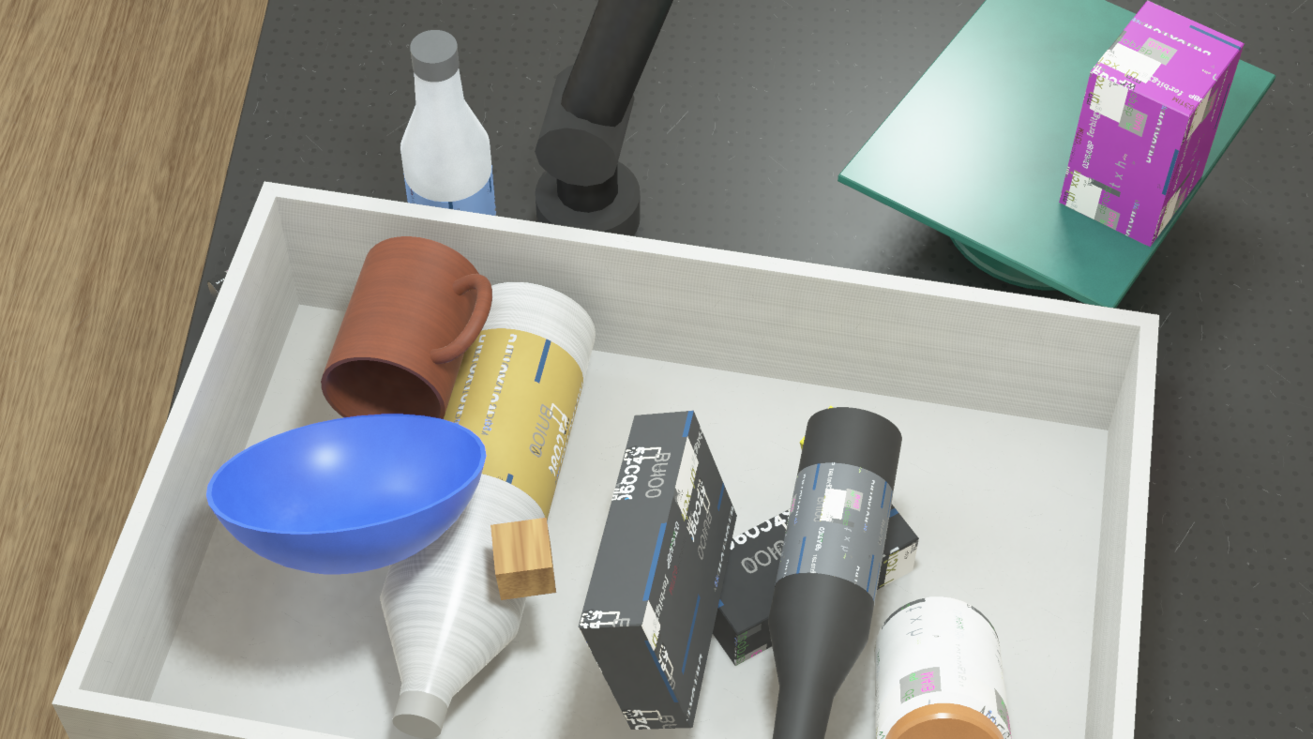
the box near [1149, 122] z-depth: 4 ft.
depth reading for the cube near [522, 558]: 4 ft.
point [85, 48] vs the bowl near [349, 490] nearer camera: The bowl near [349, 490].
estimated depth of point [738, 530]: 5 ft.
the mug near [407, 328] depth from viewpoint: 4 ft.
